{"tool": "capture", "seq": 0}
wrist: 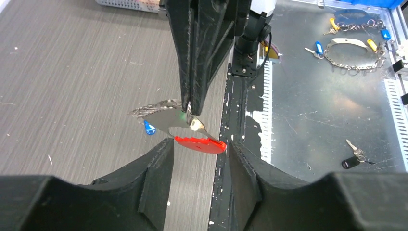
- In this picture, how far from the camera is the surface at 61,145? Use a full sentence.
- The camera is separated from the surface at 61,145 by 47.7 cm.
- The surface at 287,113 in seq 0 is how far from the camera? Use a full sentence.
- The distance between the camera and the surface at 287,113 in seq 0 comes out to 54.5 cm.
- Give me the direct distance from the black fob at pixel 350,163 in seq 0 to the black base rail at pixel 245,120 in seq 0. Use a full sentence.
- The distance from the black fob at pixel 350,163 in seq 0 to the black base rail at pixel 245,120 in seq 0 is 27.1 cm.
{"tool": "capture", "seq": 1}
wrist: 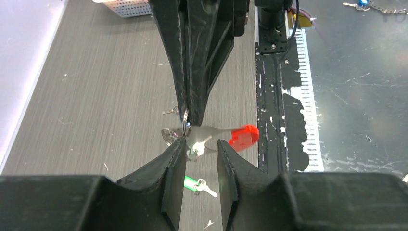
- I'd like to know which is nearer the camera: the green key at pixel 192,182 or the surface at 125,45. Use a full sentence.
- The nearer to the camera, of the green key at pixel 192,182 and the surface at 125,45, is the green key at pixel 192,182.
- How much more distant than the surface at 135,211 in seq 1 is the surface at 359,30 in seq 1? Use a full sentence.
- Relative to the camera, the surface at 359,30 in seq 1 is deeper than the surface at 135,211 in seq 1 by 45.8 cm.
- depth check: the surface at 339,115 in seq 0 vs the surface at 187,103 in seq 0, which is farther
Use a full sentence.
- As for the surface at 339,115 in seq 0 and the surface at 187,103 in seq 0, the farther away is the surface at 339,115 in seq 0.
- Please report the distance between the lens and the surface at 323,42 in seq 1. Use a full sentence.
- Relative to the camera, the surface at 323,42 in seq 1 sits at a depth of 51.9 cm.
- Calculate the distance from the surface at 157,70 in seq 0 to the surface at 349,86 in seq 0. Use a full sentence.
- In the real scene, the surface at 157,70 in seq 0 and the surface at 349,86 in seq 0 are separated by 55.1 cm, point to point.
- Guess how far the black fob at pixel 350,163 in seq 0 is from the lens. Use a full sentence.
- The black fob at pixel 350,163 in seq 0 is at a depth of 49.6 cm.
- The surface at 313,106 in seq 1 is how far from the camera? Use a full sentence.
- Relative to the camera, the surface at 313,106 in seq 1 sits at a depth of 46.7 cm.
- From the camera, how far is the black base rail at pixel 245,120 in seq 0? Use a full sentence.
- From the look of it, the black base rail at pixel 245,120 in seq 0 is 52.9 cm from the camera.
